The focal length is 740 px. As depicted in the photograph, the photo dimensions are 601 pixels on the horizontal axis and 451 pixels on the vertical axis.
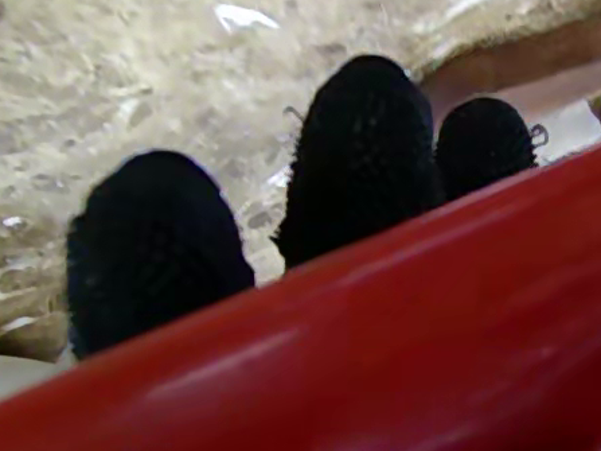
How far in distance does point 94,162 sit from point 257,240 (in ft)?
0.271

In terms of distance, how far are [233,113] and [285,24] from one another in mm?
31

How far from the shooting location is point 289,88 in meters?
0.187

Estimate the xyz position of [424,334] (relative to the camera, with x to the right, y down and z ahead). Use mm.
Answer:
(11, 10, 65)

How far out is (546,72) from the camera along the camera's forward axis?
8.13 inches

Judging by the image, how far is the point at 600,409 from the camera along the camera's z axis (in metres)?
0.065

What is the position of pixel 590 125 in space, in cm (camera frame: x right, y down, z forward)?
(12.2, -4.3, 29.3)

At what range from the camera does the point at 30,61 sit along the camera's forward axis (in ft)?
0.493

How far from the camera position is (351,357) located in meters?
0.064

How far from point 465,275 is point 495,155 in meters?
0.044

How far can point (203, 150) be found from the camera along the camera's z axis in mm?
199

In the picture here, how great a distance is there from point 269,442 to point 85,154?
0.133 meters

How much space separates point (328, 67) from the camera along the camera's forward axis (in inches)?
7.30

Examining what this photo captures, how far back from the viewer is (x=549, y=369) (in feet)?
0.209

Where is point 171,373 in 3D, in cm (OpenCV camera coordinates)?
(-1.0, 1.2, 6.6)

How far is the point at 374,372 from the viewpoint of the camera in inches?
2.50
